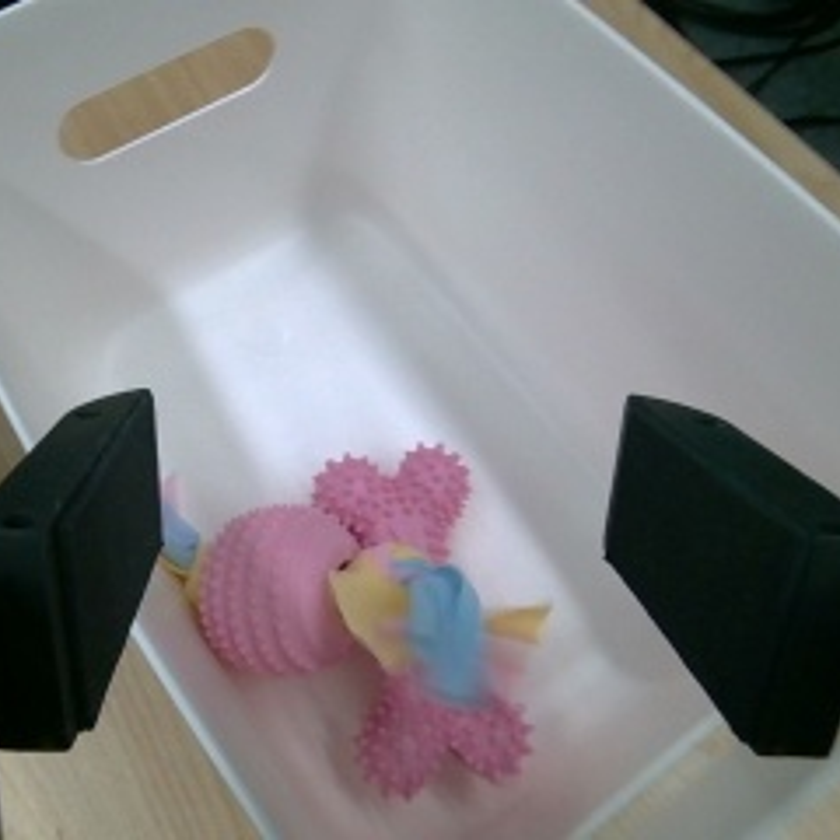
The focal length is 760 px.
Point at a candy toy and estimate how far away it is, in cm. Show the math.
Pixel: (323, 575)
Endpoints: (326, 462), (411, 794)
Span in the image = √((411 − 326)² + (794 − 462)²) = 343 px
Actual span ≈ 11.4 cm
Depth = focal length × actual span ÷ span in the image = 760 × 11.4 ÷ 343 = 25.3 cm
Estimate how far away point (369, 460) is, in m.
0.31
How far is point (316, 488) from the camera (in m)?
0.28
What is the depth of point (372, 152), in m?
0.32
